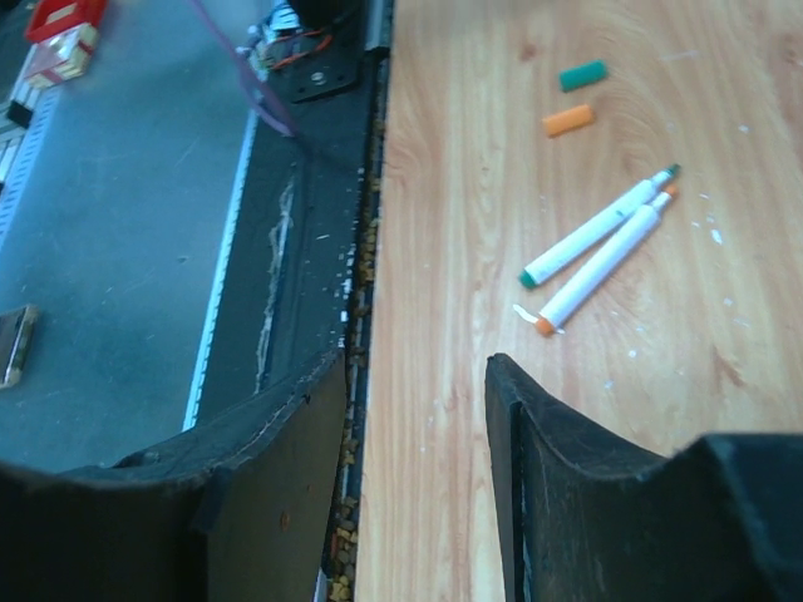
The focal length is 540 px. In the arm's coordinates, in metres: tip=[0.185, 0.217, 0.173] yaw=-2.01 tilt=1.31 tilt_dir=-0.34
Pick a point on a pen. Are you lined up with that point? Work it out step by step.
Pen: at (567, 250)
Going straight down, the gripper lands at: (531, 446)
Offset right in the picture ≈ 0.031 m
Offset up in the picture ≈ 0.108 m
Picture right, in the arm's axes = (cos(yaw), sin(yaw)) = (cos(-2.01), sin(-2.01)) = (-0.425, -0.905)
Picture up, in the arm's axes = (-sin(yaw), cos(yaw)) = (0.905, -0.425)
Move = offset right · picture right + offset up · picture up = 0.031 · (-0.425, -0.905) + 0.108 · (0.905, -0.425) = (0.085, -0.074) m
New position = tip + move = (0.185, 0.217) + (0.085, -0.074) = (0.270, 0.143) m
Length of the move = √(0.085² + (-0.074)²) = 0.113 m
Lined up (within 0.02 m)? 0.113 ≥ 0.02, so no
